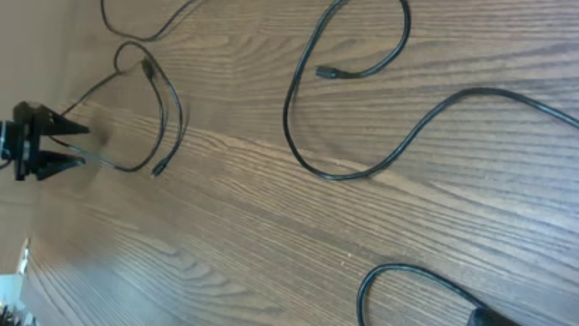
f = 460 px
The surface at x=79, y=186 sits 77.4 centimeters from the camera.
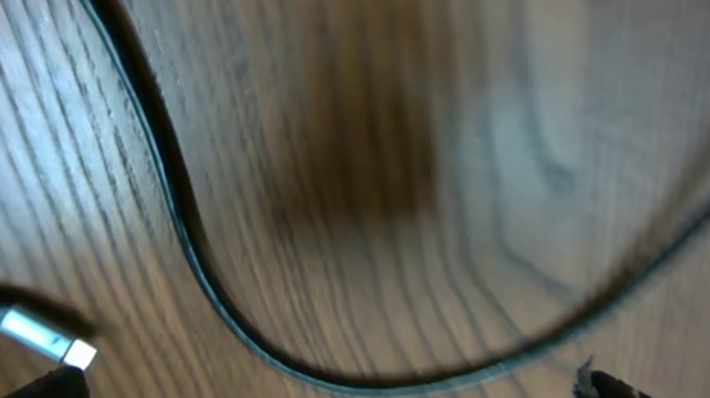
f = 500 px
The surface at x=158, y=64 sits 12.2 centimeters from the camera.
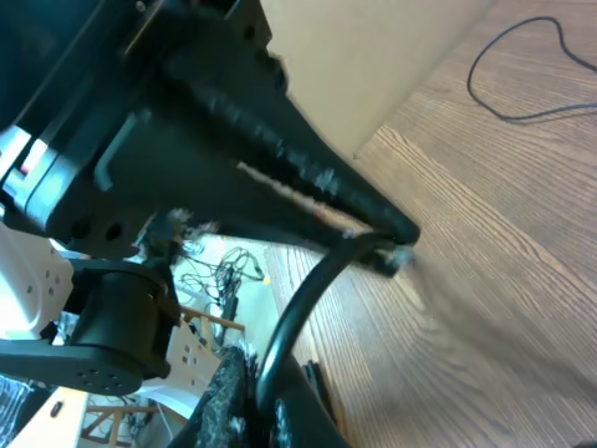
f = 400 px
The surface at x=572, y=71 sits 61.1 centimeters from the camera.
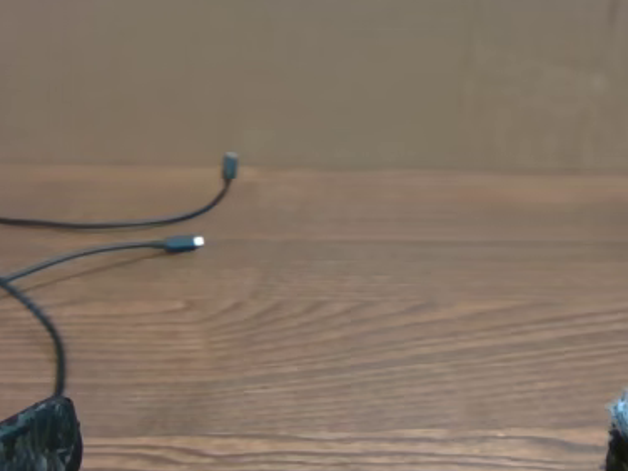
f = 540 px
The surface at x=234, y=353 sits 35.6 centimeters from the camera.
